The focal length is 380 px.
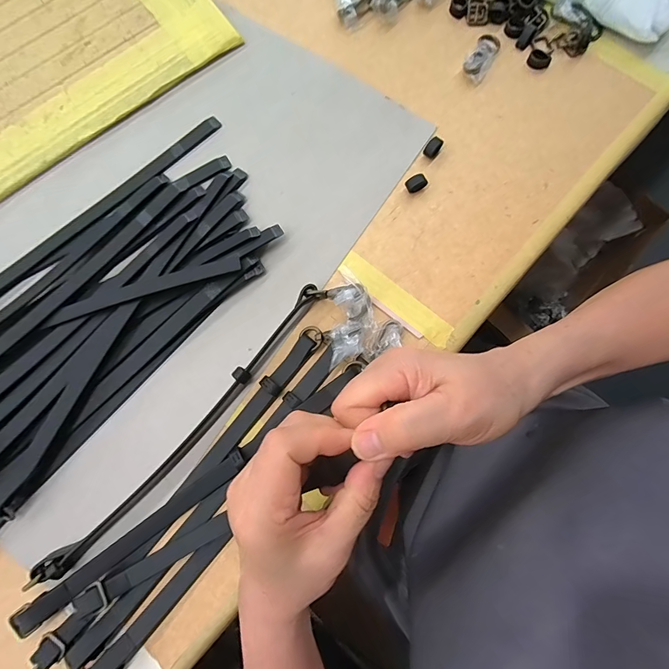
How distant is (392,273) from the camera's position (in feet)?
1.190

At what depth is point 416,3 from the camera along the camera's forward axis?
0.419 metres

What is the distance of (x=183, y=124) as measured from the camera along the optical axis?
0.393 m

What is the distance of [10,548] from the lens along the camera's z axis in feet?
1.064

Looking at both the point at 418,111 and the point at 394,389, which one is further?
the point at 418,111

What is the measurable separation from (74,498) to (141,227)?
0.832 ft

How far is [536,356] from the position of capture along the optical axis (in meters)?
0.237

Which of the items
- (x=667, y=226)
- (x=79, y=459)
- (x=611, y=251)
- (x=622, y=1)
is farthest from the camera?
(x=611, y=251)

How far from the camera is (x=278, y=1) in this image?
420mm

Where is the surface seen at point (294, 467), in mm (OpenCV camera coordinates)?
(-20, 67, 192)

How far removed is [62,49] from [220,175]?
23.4cm

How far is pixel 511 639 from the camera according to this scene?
200 millimetres

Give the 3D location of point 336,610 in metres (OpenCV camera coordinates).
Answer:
(0.003, 0.394, 0.544)

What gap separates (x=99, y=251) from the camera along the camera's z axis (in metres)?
0.370

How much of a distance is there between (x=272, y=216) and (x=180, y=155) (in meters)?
0.119

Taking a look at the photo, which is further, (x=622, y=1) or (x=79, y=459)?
(x=622, y=1)

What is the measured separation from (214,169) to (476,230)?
269mm

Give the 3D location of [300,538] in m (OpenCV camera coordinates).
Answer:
(-0.018, 0.106, 0.199)

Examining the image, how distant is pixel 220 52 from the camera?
1.341ft

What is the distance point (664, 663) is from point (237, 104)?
50.7 cm

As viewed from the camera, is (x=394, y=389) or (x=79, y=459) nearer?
(x=394, y=389)

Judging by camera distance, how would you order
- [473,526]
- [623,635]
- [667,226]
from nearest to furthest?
1. [623,635]
2. [473,526]
3. [667,226]

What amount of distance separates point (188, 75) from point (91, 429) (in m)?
0.372
